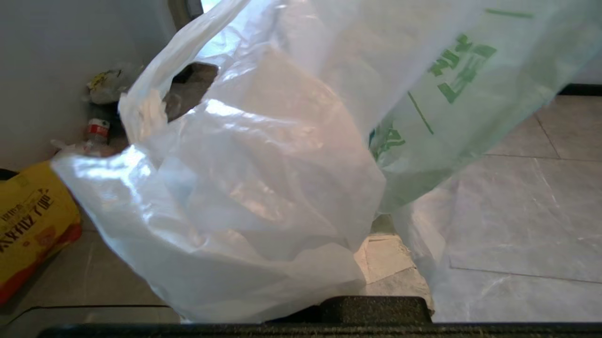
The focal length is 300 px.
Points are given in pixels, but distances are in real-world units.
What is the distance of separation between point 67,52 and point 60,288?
74.2 centimetres

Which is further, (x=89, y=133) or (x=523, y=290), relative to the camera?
(x=89, y=133)

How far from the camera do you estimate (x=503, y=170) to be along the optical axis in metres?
0.96

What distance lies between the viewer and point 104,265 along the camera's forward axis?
0.80 metres

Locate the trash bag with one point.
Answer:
[263,178]

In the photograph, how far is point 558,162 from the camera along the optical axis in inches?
38.26

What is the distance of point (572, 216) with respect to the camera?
2.751 feet

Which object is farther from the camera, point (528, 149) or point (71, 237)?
point (528, 149)

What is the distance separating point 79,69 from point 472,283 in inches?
53.78

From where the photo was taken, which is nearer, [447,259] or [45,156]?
[447,259]

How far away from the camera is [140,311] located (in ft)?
2.36

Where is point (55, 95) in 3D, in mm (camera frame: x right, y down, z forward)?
(-785, -236, 965)

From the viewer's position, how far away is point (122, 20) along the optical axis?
47.99 inches

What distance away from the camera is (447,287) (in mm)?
720

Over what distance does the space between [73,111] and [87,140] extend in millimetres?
112

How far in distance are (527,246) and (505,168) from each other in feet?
0.92

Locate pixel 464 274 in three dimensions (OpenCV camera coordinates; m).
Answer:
(0.399, 0.259, 0.739)

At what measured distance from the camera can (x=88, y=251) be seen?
0.83 m
